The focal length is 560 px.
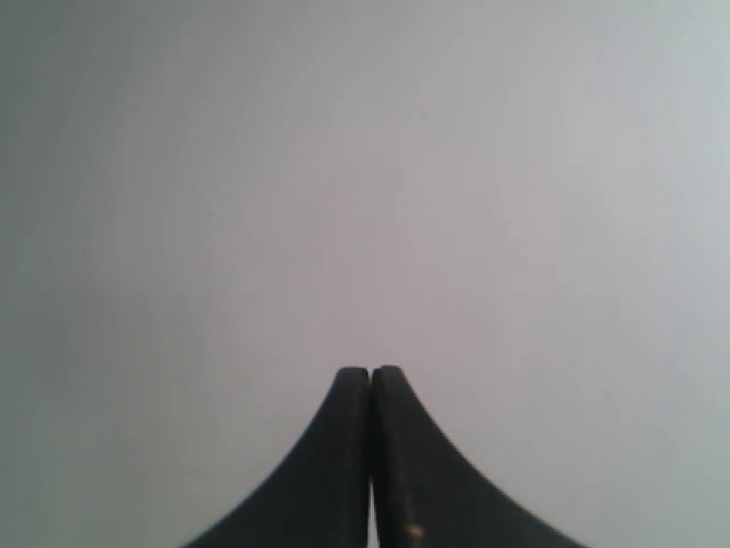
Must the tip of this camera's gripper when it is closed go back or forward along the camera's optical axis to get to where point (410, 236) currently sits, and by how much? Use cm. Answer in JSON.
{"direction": "forward", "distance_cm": 57.9}

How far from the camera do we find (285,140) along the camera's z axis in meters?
0.719

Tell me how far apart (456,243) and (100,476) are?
53.8cm

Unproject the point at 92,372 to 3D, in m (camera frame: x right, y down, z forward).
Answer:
(-0.347, 0.157, 0.729)

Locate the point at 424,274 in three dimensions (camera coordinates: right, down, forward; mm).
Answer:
(77, 29, 696)

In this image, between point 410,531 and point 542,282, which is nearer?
point 410,531

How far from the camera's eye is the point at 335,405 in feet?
0.320

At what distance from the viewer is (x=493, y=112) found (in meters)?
0.693

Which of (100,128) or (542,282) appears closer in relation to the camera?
(542,282)

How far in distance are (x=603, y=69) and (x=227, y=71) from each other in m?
0.466

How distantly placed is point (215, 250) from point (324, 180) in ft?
0.546

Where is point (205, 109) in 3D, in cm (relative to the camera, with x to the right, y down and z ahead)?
(-20.3, -18.3, 72.9)

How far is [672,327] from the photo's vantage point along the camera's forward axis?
66.2 centimetres

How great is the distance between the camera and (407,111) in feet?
2.307

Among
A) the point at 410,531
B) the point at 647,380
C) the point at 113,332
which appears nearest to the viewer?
the point at 410,531

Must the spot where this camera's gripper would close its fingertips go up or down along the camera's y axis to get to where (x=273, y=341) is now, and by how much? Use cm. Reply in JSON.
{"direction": "down", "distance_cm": 8.1}

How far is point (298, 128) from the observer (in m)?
0.718

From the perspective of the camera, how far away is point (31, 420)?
732mm

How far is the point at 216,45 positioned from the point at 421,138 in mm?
292

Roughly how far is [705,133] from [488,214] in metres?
0.266

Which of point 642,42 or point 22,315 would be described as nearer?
point 642,42

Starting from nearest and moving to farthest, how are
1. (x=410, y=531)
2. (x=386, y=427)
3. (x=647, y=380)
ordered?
(x=410, y=531)
(x=386, y=427)
(x=647, y=380)

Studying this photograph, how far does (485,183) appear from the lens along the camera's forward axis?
69.2 centimetres

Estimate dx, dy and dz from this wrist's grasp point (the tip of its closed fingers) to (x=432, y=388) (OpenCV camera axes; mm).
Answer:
(84, 135, 568)

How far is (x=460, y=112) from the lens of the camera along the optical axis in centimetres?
69.7

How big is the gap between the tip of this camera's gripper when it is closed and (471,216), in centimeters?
59.2

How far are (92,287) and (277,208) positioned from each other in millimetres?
261
